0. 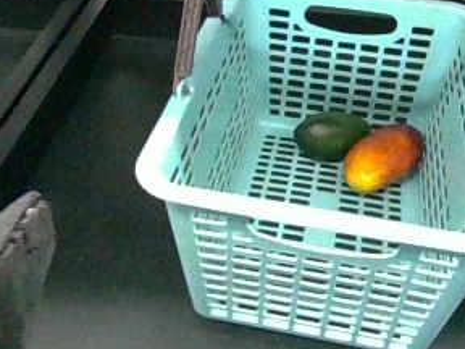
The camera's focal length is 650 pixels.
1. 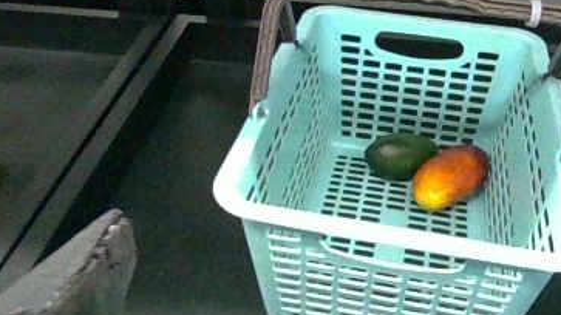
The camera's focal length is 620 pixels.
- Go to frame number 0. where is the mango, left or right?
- Right
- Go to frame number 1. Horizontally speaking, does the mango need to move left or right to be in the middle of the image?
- Left
